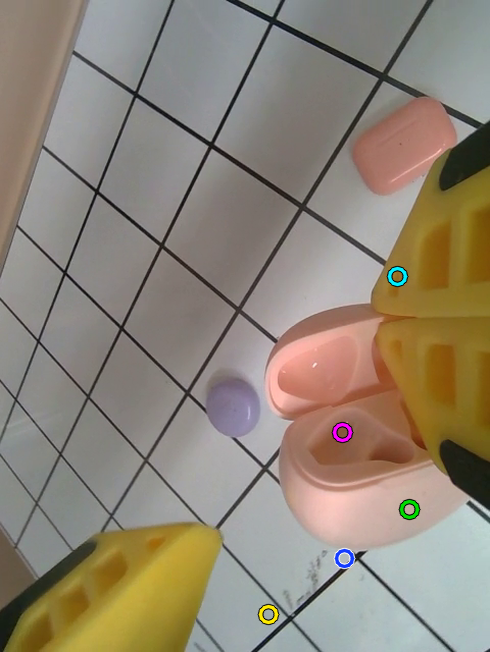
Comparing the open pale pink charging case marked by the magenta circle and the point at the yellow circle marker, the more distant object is the point at the yellow circle marker.
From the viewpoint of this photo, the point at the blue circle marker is thirteen inches away.
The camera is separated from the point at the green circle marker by three inches.
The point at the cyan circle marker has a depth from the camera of three inches.
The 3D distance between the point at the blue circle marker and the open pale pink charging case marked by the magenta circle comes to twelve inches.
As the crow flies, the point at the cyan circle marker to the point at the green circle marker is two inches.
